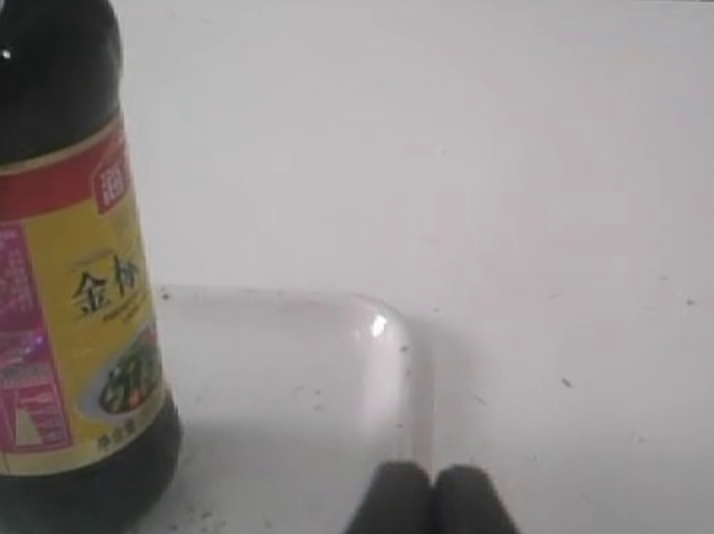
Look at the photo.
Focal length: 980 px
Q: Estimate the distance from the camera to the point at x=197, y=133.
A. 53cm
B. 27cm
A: A
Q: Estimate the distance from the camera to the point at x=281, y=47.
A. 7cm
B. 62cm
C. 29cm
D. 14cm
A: B
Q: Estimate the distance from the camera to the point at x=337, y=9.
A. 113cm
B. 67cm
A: B
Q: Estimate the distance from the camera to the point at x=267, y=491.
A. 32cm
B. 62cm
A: A
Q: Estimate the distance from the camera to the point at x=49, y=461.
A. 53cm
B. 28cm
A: B
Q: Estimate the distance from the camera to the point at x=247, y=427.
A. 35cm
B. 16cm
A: A
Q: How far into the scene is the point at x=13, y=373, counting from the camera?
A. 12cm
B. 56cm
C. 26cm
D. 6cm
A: C
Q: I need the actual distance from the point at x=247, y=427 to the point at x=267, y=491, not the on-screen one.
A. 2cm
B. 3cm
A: B
